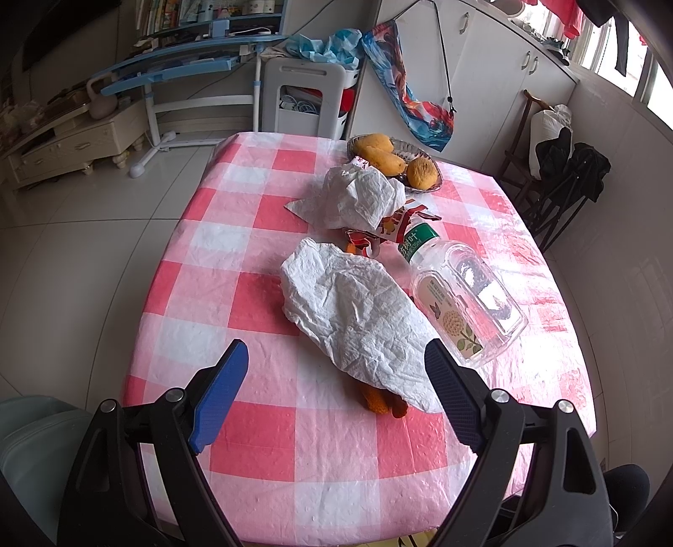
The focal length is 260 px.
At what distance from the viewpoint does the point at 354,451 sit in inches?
5.74

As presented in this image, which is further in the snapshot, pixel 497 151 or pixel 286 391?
pixel 497 151

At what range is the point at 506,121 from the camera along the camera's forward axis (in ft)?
3.240

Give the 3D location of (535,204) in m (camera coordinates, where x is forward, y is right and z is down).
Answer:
(0.990, 1.016, -0.349)

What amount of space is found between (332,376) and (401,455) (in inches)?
3.15

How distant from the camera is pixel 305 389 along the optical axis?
0.168 meters

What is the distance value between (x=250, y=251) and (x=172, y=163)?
1.167 meters

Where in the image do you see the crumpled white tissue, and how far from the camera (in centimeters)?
[353, 320], 17.5 centimeters

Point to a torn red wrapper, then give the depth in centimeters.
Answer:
(391,229), 23.0 centimeters

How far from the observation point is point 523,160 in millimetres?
1041

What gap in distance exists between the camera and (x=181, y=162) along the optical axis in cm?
101.6

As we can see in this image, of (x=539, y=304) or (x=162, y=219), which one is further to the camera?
(x=162, y=219)

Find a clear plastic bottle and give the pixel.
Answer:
(467,303)

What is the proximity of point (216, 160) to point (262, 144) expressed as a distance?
74 mm

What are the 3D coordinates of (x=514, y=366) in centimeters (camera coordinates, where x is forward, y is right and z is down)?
(20.1, 17.9, 9.3)

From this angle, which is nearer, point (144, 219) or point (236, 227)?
point (236, 227)

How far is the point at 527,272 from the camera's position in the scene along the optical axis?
0.942ft

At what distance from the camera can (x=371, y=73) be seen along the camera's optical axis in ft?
2.815

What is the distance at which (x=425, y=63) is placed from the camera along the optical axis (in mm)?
795

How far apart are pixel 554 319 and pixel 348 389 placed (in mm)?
284
